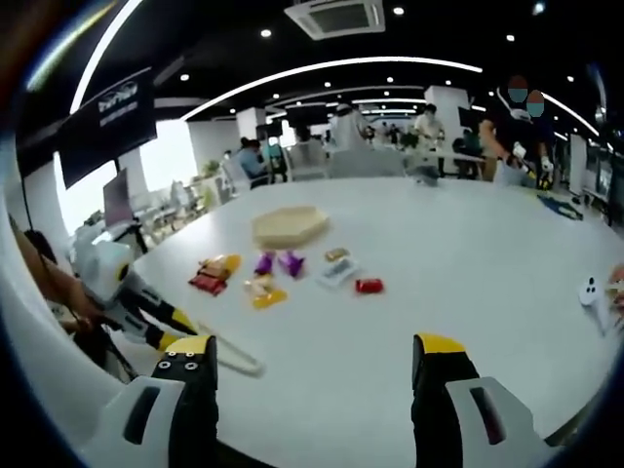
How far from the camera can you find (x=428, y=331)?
208 mm

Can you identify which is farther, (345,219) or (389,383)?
(345,219)

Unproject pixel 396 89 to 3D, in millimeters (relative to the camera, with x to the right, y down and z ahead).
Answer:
(2353, -4466, 4496)

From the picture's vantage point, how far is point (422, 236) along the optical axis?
421 millimetres

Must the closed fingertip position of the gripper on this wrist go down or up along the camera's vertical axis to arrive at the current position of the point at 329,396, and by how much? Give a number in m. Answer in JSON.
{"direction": "down", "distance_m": 0.098}

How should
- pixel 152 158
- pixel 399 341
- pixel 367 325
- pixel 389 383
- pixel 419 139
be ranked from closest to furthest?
pixel 389 383 → pixel 399 341 → pixel 367 325 → pixel 419 139 → pixel 152 158

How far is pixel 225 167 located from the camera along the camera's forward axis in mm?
2452

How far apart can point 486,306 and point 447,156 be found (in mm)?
3219

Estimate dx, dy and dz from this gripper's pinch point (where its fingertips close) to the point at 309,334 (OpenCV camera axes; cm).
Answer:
(-1.9, 6.2, 11.3)

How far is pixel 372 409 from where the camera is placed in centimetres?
14.1

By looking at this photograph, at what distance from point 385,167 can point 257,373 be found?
4.280ft

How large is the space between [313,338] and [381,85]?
6363mm

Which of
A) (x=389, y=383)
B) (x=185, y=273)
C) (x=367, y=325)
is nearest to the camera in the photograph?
(x=389, y=383)

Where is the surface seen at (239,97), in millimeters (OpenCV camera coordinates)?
(-2111, -3980, 4376)

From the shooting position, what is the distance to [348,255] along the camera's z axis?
0.40 m

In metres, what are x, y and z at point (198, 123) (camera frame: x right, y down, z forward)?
(-3.353, -3.369, 4.473)

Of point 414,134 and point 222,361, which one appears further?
point 414,134

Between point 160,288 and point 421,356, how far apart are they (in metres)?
0.50

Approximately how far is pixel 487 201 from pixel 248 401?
0.90 m

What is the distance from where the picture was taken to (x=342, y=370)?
188 mm

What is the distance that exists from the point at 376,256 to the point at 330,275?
10.4cm

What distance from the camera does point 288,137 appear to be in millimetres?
4371

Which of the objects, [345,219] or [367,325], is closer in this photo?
[367,325]

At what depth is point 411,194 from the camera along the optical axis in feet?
2.33

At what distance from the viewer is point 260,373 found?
0.633 ft

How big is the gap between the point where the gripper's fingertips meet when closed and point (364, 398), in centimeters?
10.7

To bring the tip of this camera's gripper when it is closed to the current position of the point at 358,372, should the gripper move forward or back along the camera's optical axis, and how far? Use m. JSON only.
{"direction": "forward", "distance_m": 0.055}
